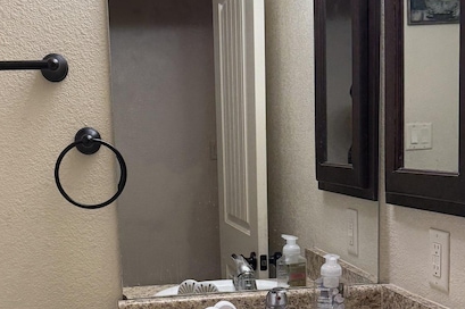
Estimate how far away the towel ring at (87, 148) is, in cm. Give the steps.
Opposite edges: (63, 148), (119, 198)
Real span ≈ 16.4 cm
Span in pixels = √((119 - 63)² + (198 - 148)²) = 75 px
Focal length ≈ 670 px
Distance from the camera = focal length · real span / span in pixels = 670 · 16.4 / 75 = 146.5 cm
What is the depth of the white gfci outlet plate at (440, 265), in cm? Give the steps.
Opposite edges: (439, 230), (439, 289)
Real span ≈ 11.7 cm
Span in pixels = 289 - 230 = 59 px
Distance from the camera = focal length · real span / span in pixels = 670 · 11.7 / 59 = 132.9 cm
